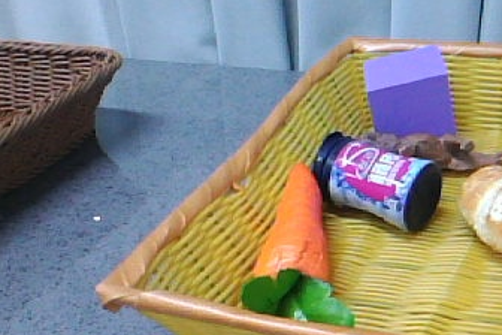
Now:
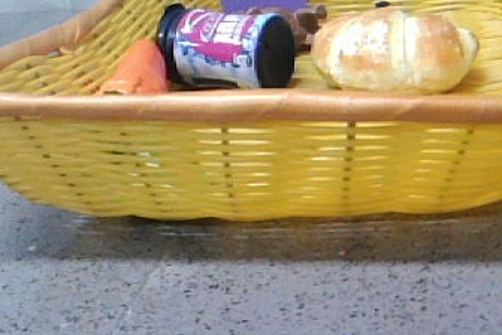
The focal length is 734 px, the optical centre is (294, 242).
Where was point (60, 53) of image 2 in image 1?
[233, 189]
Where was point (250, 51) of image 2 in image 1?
[401, 198]
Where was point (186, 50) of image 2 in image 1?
[340, 182]
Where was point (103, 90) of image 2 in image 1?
[275, 252]
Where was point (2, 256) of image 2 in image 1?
out of view
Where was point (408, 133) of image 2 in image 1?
out of view
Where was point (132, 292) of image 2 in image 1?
out of view
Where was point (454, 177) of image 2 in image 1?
out of view
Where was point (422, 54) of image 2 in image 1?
out of view
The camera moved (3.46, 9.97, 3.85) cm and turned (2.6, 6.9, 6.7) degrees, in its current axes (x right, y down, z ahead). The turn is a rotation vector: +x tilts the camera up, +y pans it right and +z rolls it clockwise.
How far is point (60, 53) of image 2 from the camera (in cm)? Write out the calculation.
In image 1: (233, 189)
Lens distortion: small
With the camera's turn undone = (233, 189) rotated by (-2.6, -6.9, -6.7) degrees = (139, 235)
Parallax in y = 235 - 53 = 182 px
Pixels from centre = 235 - 242 = -7 px
Depth = (focal length × move down - pixels from centre × move ahead) / parallax = (734 × 9.97 - (-7) × 3.85) / 182 = (7317.98 - (-26.95)) / 182 = 7344.93 / 182 = 40.4 cm
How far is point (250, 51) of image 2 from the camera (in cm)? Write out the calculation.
In image 1: (401, 198)
Lens distortion: small
With the camera's turn undone = (401, 198) rotated by (-2.6, -6.9, -6.7) degrees = (308, 225)
Parallax in y = 225 - 51 = 174 px
Pixels from centre = 225 - 242 = -17 px
Depth = (focal length × move down - pixels from centre × move ahead) / parallax = (734 × 9.97 - (-17) × 3.85) / 174 = (7317.98 - (-65.45)) / 174 = 7383.43 / 174 = 42.4 cm
